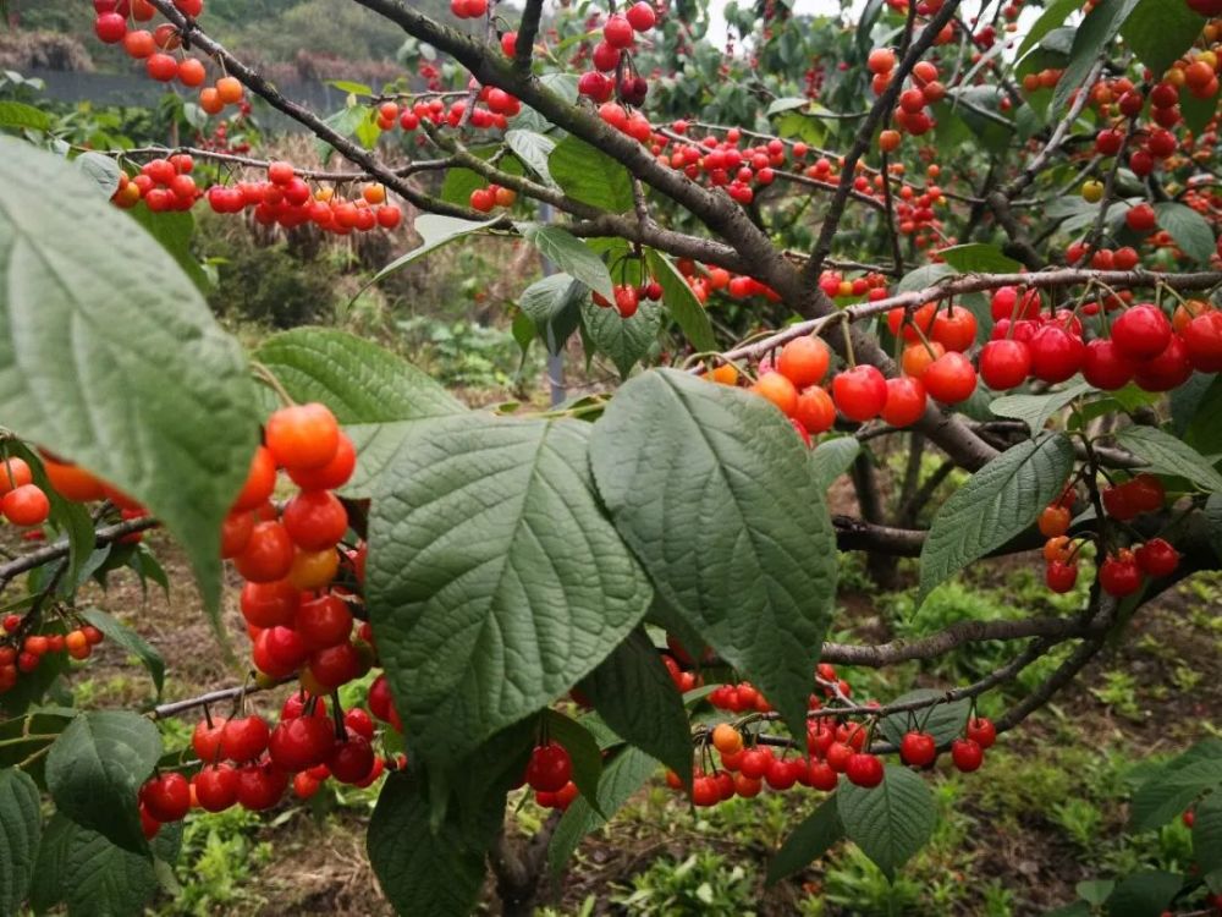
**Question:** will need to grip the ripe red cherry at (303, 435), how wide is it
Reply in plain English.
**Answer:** I'd say 0.6 inches.

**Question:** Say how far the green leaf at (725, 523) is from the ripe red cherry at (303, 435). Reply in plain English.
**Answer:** My estimate is 3.5 inches.

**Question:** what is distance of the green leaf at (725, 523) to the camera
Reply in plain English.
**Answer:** The depth is 9.9 inches.

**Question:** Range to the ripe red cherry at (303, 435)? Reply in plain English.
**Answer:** Close to 9.1 inches.

